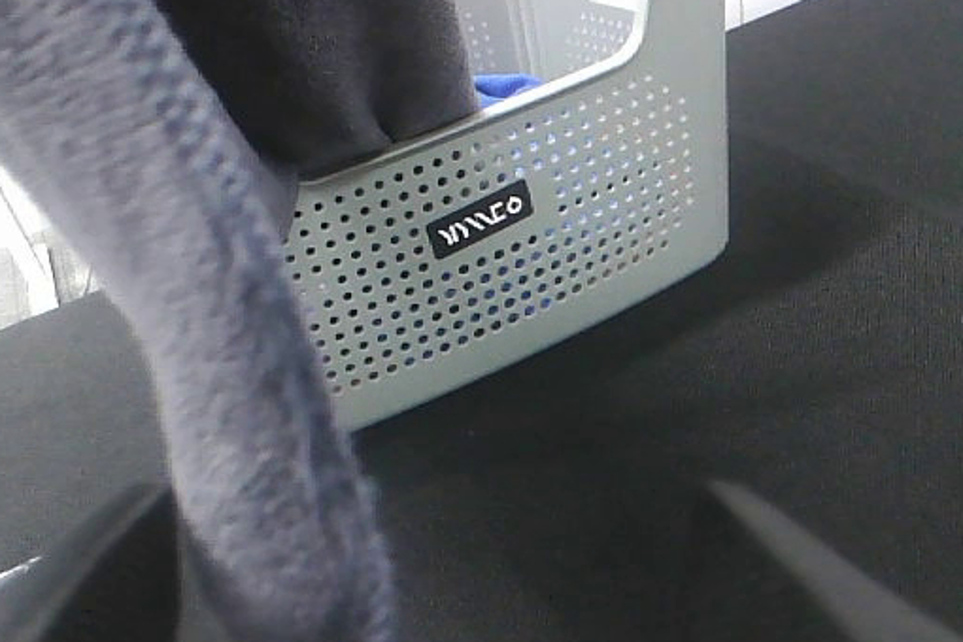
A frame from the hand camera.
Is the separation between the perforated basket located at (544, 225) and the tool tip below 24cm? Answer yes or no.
No.
